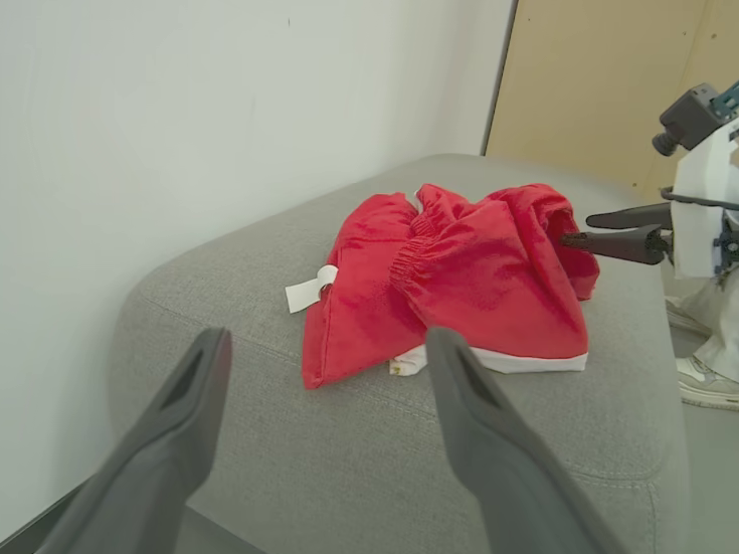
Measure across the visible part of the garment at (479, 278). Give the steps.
Physical size: about 23.2 cm
Opposite edges: (324, 289), (597, 270)
Apparent size = sqrt((597 - 324)^2 + (289 - 270)^2) = 274 px
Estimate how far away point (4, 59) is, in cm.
39.3
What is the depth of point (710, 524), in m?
0.693
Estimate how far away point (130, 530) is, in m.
0.062
